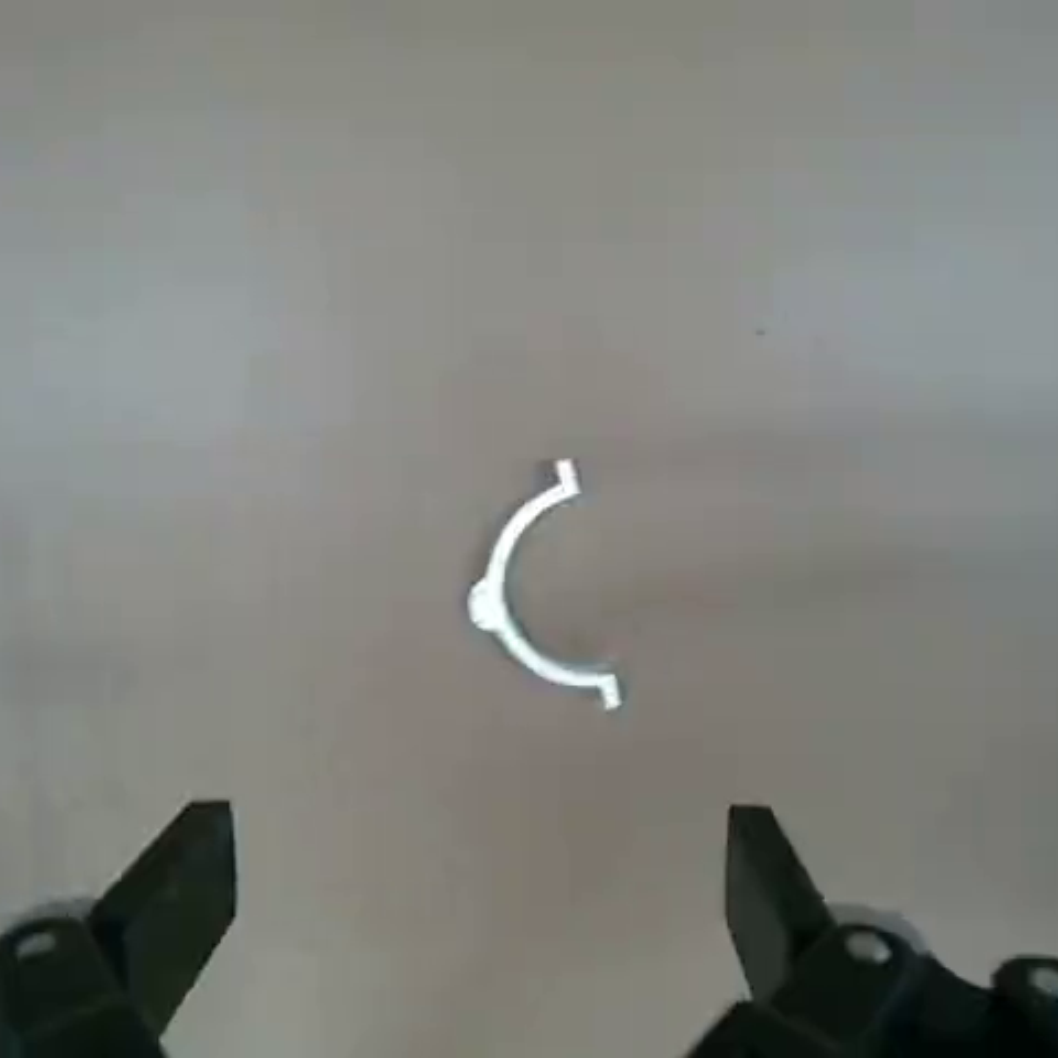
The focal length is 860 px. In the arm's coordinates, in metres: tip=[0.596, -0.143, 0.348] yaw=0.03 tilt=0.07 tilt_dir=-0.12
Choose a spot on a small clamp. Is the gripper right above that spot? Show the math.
Small clamp: at (488, 602)
Spot straight below the gripper: (487, 546)
Offset right in the picture ≈ 0.000 m
Offset up in the picture ≈ -0.033 m
Picture right, in the arm's axes = (cos(yaw), sin(yaw)) = (cos(0.03), sin(0.03)) = (1.000, 0.030)
Picture up, in the arm's axes = (-sin(yaw), cos(yaw)) = (-0.030, 1.000)
Move = offset right * picture right + offset up * picture up = 0.000 * (1.000, 0.030) + (-0.033) * (-0.030, 1.000) = (0.001, -0.033) m
New position = tip + move = (0.596, -0.143) + (0.001, -0.033) = (0.597, -0.176) m
Length of the move = sqrt(0.001^2 + (-0.033)^2) = 0.033 m
Lined up (within 0.02 m)? 0.033 >= 0.02, so no
